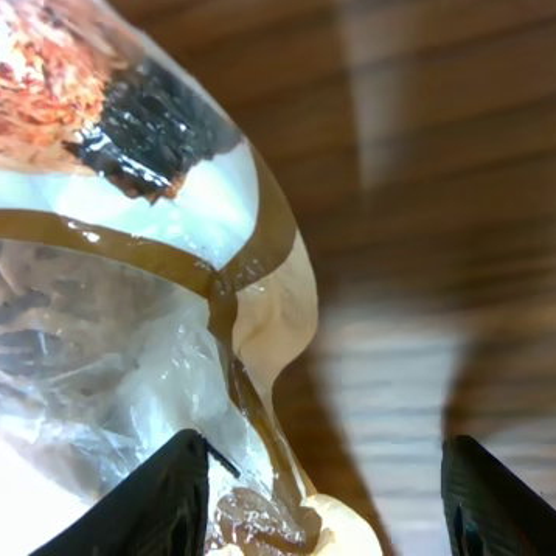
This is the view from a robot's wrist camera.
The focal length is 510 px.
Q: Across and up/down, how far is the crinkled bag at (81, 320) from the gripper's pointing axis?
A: Go 4.5 centimeters left and 2.7 centimeters up.
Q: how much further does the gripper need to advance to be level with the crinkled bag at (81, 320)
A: Looks like 0.5 centimeters.
